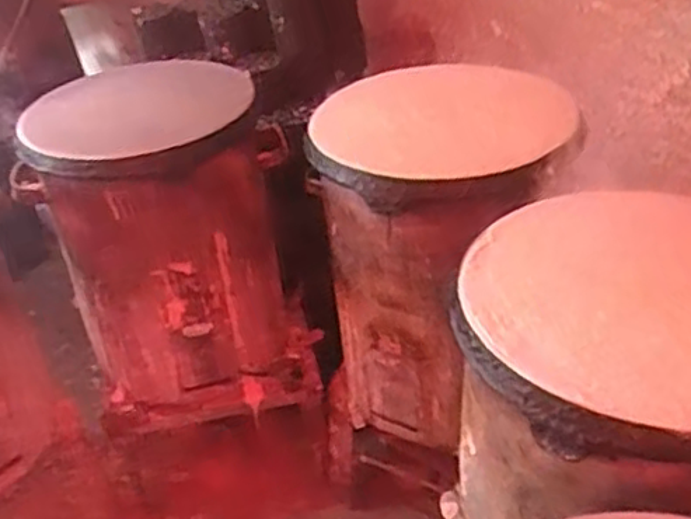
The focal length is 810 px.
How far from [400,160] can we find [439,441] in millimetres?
500

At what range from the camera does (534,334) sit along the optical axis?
79.2 cm

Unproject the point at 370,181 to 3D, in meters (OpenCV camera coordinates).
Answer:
(0.033, -0.104, 1.089)

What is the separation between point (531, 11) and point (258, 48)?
0.579 meters

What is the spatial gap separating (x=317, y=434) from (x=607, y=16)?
99.7 centimetres

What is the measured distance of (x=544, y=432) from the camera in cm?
74.7

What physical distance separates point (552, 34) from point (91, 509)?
1.348m

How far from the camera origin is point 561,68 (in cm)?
171.5

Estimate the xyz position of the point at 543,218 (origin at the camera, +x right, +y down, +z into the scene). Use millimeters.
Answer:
(229, -48, 960)

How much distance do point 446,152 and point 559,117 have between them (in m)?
0.175

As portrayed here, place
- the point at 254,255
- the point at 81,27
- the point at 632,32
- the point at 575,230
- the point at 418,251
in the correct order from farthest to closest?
the point at 81,27, the point at 632,32, the point at 254,255, the point at 418,251, the point at 575,230

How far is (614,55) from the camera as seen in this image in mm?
1629

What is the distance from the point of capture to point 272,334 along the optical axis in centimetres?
156.8

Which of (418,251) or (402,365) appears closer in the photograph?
(418,251)

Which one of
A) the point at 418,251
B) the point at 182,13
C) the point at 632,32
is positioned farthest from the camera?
the point at 182,13

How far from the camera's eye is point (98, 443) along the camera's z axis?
63.46 inches

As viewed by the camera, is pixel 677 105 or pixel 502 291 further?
pixel 677 105

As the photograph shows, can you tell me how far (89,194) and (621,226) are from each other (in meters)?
0.756

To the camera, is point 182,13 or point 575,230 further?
point 182,13

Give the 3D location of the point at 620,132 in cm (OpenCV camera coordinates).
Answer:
(54.6, -25.3, 165.4)

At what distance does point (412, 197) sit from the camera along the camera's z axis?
3.538ft

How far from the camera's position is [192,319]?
1.308 metres

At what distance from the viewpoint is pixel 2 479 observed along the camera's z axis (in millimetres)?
1287
